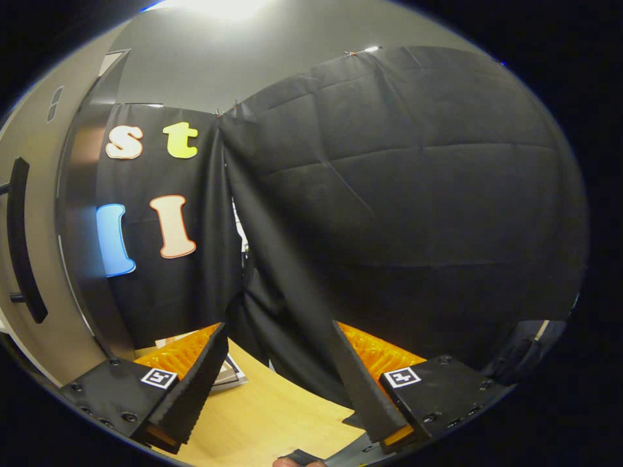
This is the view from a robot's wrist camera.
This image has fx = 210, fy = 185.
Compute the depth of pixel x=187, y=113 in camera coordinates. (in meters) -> about 0.906 meters
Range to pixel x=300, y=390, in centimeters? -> about 42.4 centimeters
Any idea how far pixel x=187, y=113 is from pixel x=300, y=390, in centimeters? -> about 160.7 centimeters
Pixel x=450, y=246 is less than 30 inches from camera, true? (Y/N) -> Y
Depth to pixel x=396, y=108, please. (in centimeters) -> about 49.8 centimeters
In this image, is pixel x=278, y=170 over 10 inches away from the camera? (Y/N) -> Y
